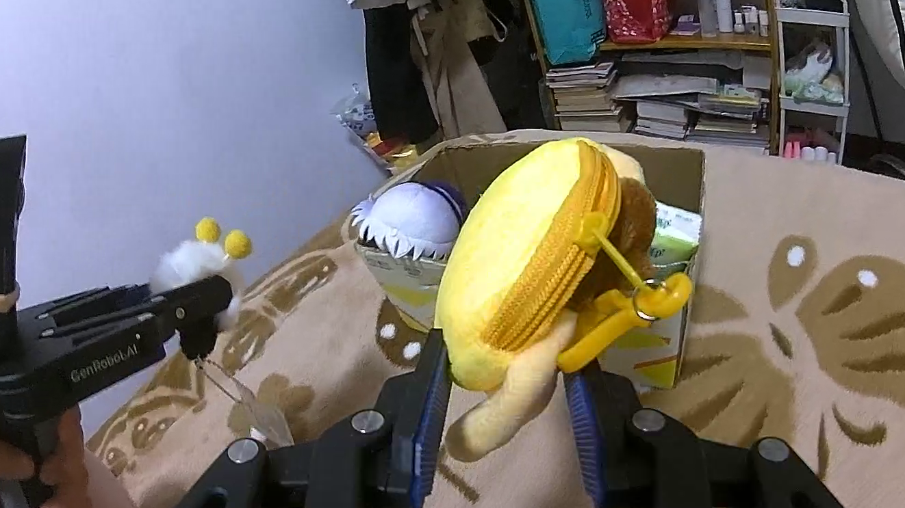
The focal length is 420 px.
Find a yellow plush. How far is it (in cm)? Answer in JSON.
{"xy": [533, 281], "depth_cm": 9.2}
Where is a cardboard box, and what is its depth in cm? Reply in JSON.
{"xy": [647, 355], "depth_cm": 25.3}
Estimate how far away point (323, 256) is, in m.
0.540
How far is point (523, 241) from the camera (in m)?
0.098
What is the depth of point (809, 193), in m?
0.385
